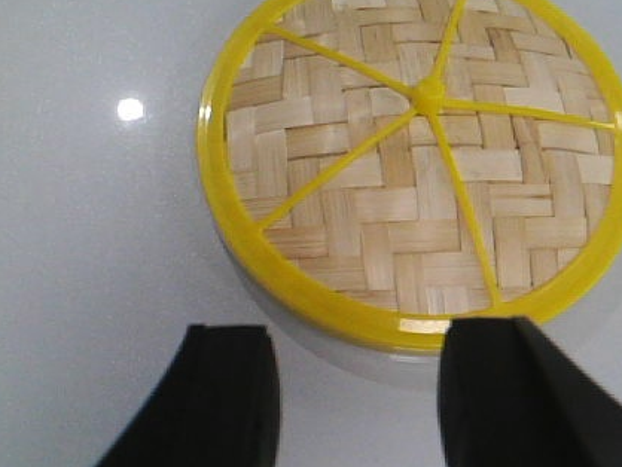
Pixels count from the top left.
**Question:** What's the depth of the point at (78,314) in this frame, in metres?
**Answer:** 0.345 m.

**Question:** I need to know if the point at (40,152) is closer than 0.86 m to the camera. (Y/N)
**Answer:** Y.

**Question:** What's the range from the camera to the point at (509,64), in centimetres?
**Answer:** 36.3 cm.

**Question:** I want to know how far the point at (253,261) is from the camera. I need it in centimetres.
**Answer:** 33.8 cm.

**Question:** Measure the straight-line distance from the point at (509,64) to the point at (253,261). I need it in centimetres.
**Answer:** 16.2 cm.

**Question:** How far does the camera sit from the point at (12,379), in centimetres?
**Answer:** 33.4 cm.

